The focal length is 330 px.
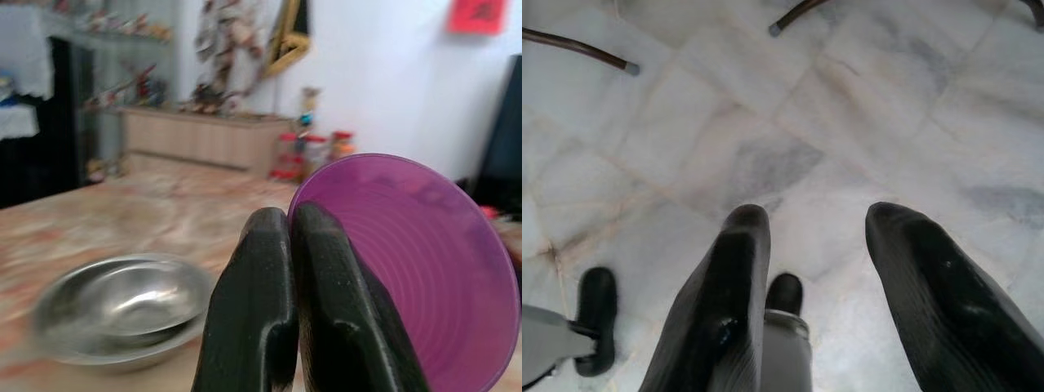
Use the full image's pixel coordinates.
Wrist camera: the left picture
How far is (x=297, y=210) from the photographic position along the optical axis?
92 mm

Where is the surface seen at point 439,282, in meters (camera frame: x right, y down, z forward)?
(0.063, 0.031, 0.118)

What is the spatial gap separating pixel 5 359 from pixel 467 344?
0.36 meters

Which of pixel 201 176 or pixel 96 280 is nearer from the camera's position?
pixel 96 280

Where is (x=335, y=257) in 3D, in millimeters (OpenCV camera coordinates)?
(14, 13, 66)

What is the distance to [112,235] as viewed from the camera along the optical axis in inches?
22.14

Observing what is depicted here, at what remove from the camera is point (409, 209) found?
4.92 inches

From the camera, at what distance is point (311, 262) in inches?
2.68

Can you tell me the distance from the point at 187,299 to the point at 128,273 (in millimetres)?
86

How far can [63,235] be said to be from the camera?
54.3 cm

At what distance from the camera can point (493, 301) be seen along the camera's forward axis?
0.10m

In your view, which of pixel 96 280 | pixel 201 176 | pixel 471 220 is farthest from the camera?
pixel 201 176

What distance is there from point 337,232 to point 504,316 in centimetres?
6.3

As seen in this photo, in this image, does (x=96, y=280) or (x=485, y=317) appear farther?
(x=96, y=280)

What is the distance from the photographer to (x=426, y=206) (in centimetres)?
12.2

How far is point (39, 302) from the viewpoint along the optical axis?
0.32m

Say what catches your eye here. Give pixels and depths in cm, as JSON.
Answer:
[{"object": "purple bowl", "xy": [415, 270], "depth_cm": 12.5}, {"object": "steel bowl", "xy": [122, 307], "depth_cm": 36.0}]

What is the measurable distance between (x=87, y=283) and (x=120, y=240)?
20.0 centimetres
